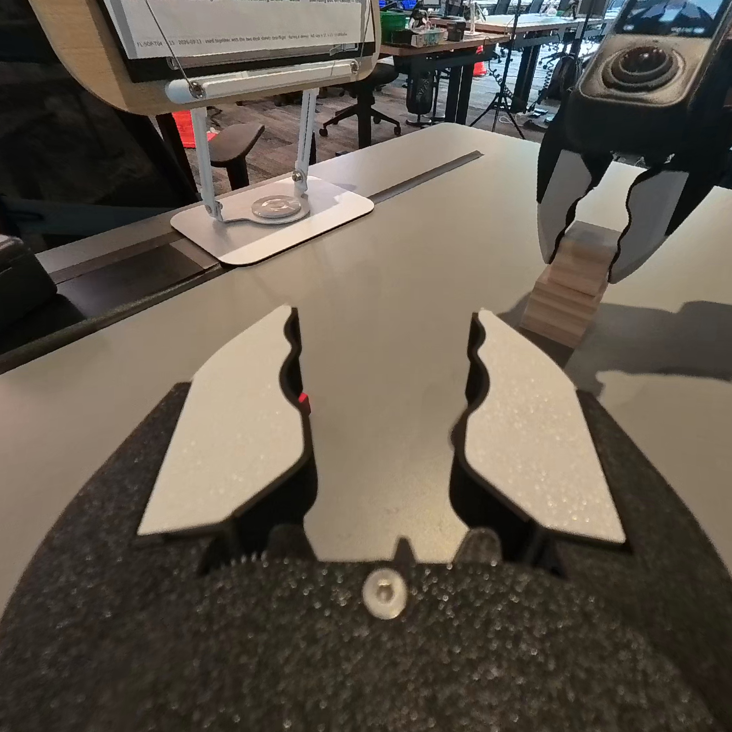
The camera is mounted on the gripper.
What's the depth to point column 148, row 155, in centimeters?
~66.6 centimeters.
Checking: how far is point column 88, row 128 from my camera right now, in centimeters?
~63.2 centimeters.
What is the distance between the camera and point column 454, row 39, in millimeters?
~2110 millimeters.
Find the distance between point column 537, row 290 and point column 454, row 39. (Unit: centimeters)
~271.0 centimeters.
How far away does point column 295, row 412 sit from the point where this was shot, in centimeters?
~8.4 centimeters.
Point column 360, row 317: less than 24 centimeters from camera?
No.
